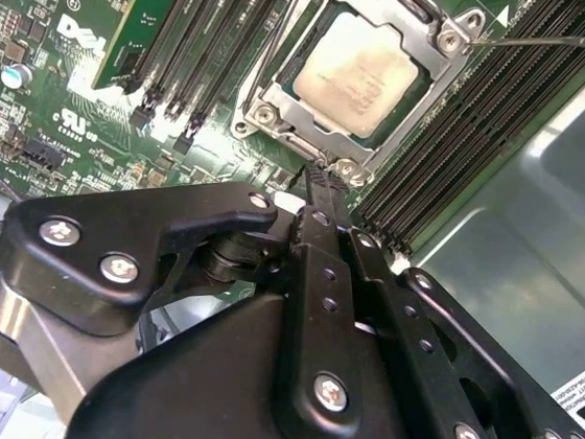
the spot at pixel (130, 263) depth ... 7.1 cm
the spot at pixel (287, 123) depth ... 18.6 cm
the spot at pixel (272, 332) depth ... 7.8 cm
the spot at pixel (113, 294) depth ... 6.5 cm
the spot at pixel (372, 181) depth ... 20.6 cm
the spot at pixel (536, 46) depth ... 17.8 cm
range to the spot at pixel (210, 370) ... 6.4 cm
